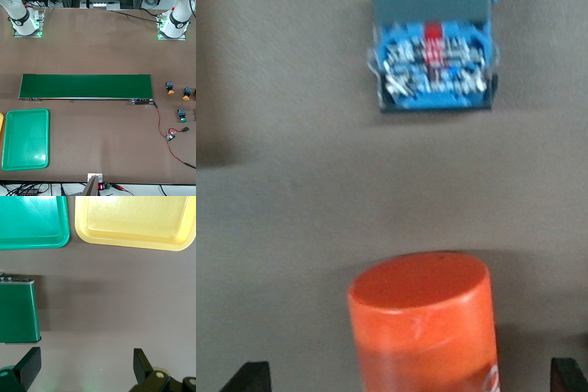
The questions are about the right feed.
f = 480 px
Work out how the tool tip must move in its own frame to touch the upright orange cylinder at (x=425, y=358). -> The upright orange cylinder at (x=425, y=358) is 0.5 cm right, 1.6 cm up and 2.4 cm back.
